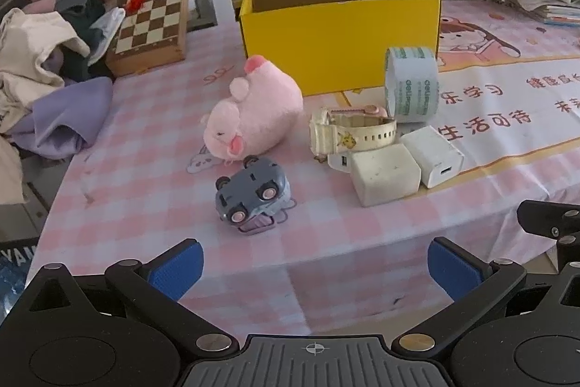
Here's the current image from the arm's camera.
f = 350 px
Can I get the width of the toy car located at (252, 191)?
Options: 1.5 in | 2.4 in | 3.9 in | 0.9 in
2.4 in
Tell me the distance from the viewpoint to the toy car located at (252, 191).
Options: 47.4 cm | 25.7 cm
25.7 cm
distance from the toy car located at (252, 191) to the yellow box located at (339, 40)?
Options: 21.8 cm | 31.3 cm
21.8 cm
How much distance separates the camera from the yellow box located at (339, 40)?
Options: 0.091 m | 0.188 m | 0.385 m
0.385 m
